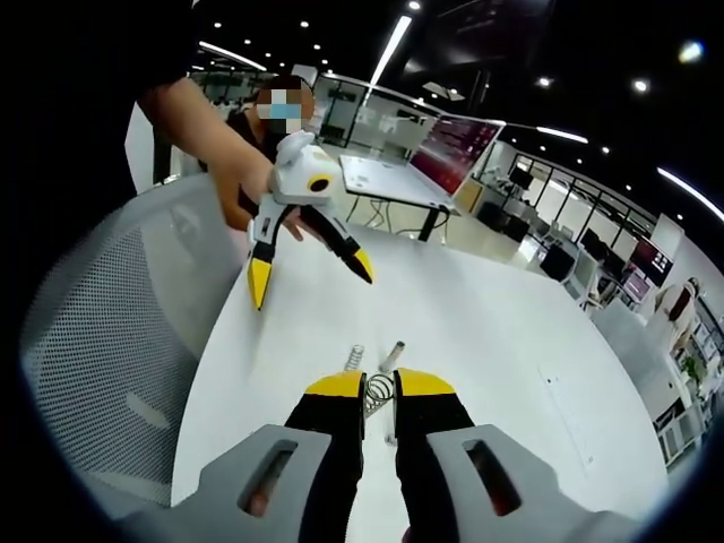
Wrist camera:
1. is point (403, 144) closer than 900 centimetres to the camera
yep
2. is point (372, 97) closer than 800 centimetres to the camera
yep
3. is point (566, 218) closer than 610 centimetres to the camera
yep
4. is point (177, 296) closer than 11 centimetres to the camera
nope
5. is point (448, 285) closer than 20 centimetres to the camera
nope
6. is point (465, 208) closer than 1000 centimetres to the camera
yep
